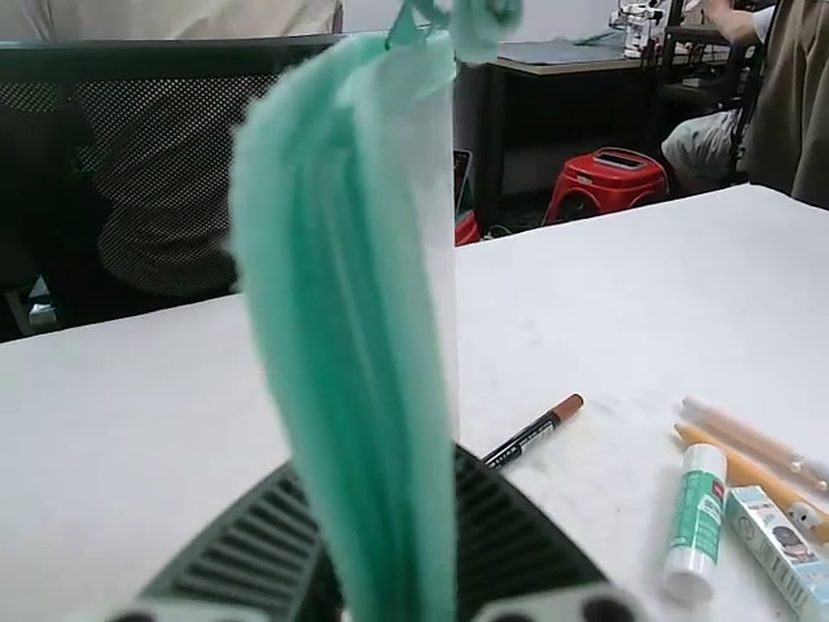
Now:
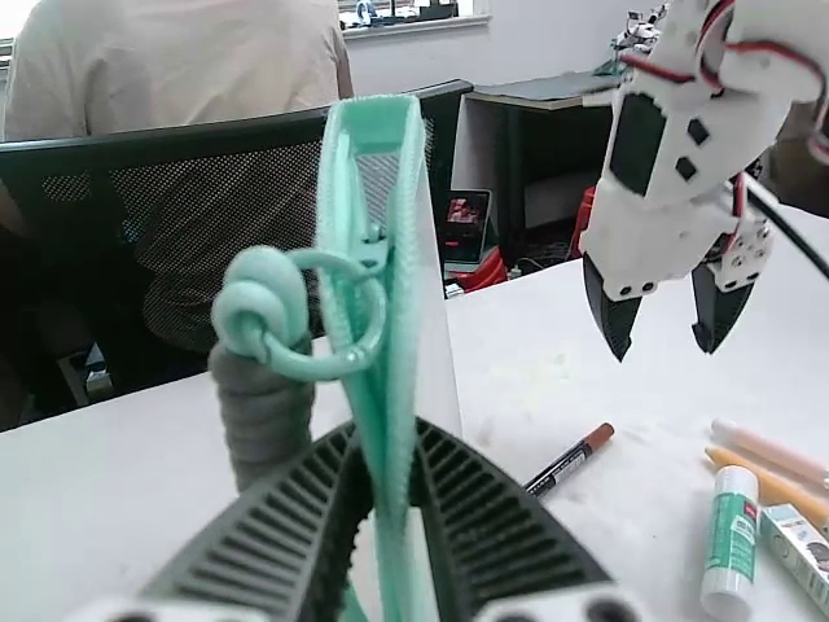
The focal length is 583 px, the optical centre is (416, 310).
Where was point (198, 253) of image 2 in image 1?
[161, 188]
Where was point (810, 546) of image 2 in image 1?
[776, 530]
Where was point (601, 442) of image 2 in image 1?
[570, 413]
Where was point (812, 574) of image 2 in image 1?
[777, 558]
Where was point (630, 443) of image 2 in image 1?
[599, 415]
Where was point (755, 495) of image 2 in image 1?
[724, 475]
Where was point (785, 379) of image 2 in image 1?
[758, 361]
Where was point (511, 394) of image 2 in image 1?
[481, 357]
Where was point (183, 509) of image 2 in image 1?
[127, 454]
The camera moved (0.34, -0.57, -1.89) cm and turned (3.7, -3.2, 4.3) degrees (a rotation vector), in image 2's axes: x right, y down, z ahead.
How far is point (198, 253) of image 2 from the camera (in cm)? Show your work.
Same point in image 1: (161, 188)
Lens distortion: small
Without the rotation = (161, 188) rotated by (-3.7, 3.2, -4.3) degrees = (195, 247)
Shift in y = 247 - 253 = -6 px, too small to triangulate
Depth ~ 72.4 cm
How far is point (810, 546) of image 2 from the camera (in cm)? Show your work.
Same point in image 1: (776, 530)
Lens distortion: small
Without the rotation = (776, 530) rotated by (-3.7, 3.2, -4.3) degrees = (851, 553)
Shift in x = 851 - 810 = 41 px
Pixels from centre = 851 - 416 = 435 px
Depth = (focal length * move right - pixels from centre * move ahead) / shift = (583 * 0.34 - 435 * (-1.89)) / 41 = (198.22 - (-822.15)) / 41 = 1020.37 / 41 = 24.9 cm
